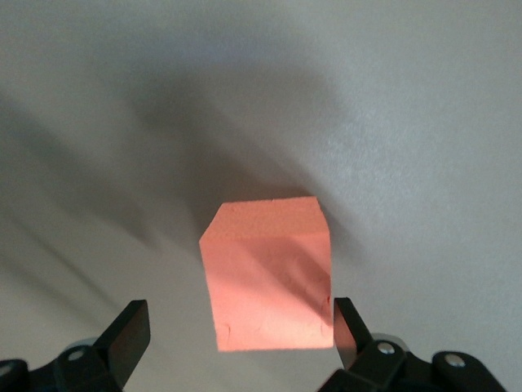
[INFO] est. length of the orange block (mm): 81
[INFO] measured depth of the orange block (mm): 141
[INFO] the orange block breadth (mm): 57
